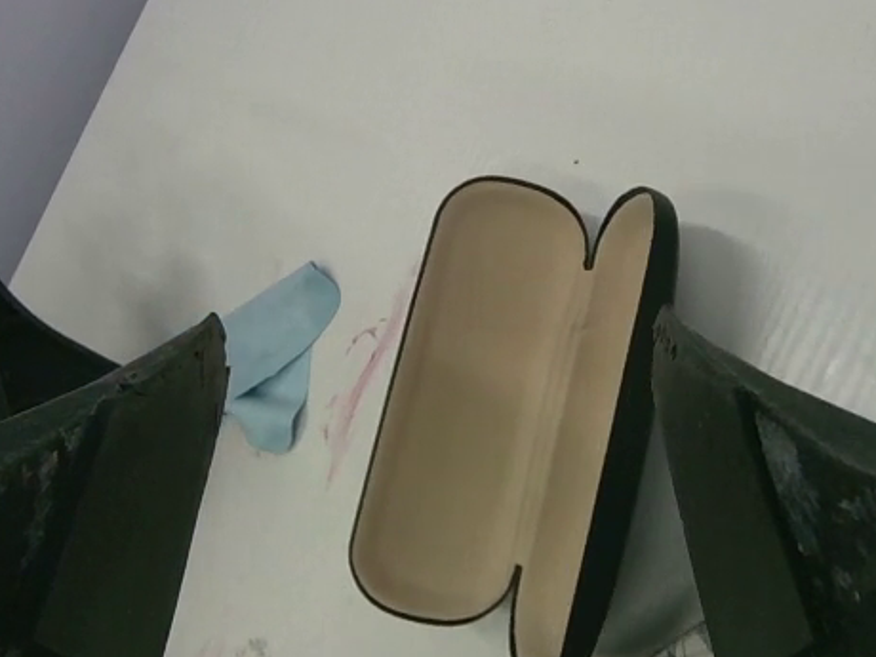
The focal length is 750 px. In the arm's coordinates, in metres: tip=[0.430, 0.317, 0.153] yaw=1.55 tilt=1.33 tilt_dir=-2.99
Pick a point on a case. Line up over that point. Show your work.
Case: pixel (507, 459)
Spot straight below the gripper: (627, 409)
Gap right in the picture: about -0.069 m
Gap up in the picture: about -0.005 m
Picture right, in the arm's axes = (cos(yaw), sin(yaw)) = (cos(1.55), sin(1.55)) = (0.021, 1.000)
Picture up, in the arm's axes = (-sin(yaw), cos(yaw)) = (-1.000, 0.021)
Move = gap right * picture right + gap up * picture up = -0.069 * (0.021, 1.000) + (-0.005) * (-1.000, 0.021) = (0.004, -0.069) m
New position = tip + move = (0.430, 0.317) + (0.004, -0.069) = (0.434, 0.248) m
Distance to move = sqrt(0.004^2 + (-0.069)^2) = 0.069 m
Lined up to begin with (within 0.02 m)? 0.069 >= 0.02, so no
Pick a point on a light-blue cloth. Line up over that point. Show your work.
Light-blue cloth: pixel (275, 330)
Spot straight below the gripper: (627, 409)
Gap right in the picture: about -0.204 m
Gap up in the picture: about 0.070 m
Picture right, in the arm's axes = (cos(yaw), sin(yaw)) = (cos(1.55), sin(1.55)) = (0.021, 1.000)
Picture up, in the arm's axes = (-sin(yaw), cos(yaw)) = (-1.000, 0.021)
Move = gap right * picture right + gap up * picture up = -0.204 * (0.021, 1.000) + 0.070 * (-1.000, 0.021) = (-0.074, -0.203) m
New position = tip + move = (0.430, 0.317) + (-0.074, -0.203) = (0.356, 0.114) m
Distance to move = sqrt((-0.074)^2 + (-0.203)^2) = 0.216 m
Lined up to begin with (within 0.02 m)? 0.216 >= 0.02, so no
